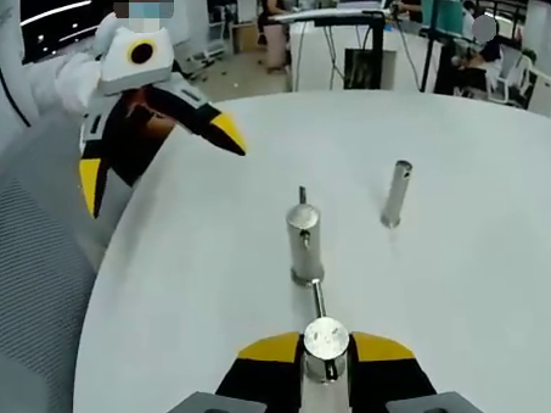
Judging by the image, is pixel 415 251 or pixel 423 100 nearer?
pixel 415 251

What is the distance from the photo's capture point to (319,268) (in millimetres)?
179

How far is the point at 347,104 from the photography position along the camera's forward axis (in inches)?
16.85

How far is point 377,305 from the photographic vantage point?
0.539ft

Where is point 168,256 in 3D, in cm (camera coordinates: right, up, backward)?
(-10.1, -4.4, -22.4)

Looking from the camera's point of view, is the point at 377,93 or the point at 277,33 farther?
the point at 277,33

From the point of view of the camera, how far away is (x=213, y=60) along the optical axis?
3842 mm

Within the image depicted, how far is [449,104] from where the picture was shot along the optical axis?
42.6cm

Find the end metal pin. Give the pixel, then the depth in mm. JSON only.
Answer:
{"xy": [324, 344], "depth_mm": 101}

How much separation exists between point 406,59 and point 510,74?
1110mm

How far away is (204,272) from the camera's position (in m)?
0.206

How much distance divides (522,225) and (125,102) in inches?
17.44

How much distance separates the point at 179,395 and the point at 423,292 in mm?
192

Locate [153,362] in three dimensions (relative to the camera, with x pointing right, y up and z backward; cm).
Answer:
(-9.5, -11.1, -15.1)

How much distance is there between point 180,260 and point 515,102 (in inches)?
138.65

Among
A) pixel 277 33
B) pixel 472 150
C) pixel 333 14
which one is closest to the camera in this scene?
pixel 472 150

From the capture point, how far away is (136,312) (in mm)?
184

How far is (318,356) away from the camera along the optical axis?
9.7 centimetres
